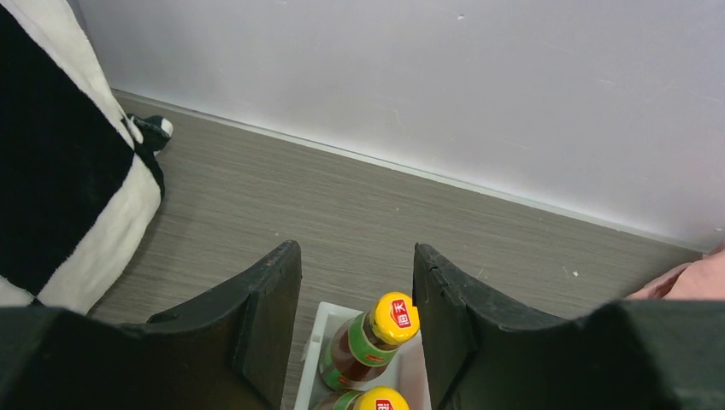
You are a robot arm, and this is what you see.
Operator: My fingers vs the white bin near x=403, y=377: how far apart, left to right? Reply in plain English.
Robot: Compared with the fingertips, the white bin near x=403, y=377 sits off to the side by 0.046 metres to the right.
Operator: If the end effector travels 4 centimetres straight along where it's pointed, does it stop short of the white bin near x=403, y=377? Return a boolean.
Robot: false
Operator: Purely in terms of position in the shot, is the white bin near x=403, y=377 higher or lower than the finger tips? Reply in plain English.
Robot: The white bin near x=403, y=377 is lower in the shot.
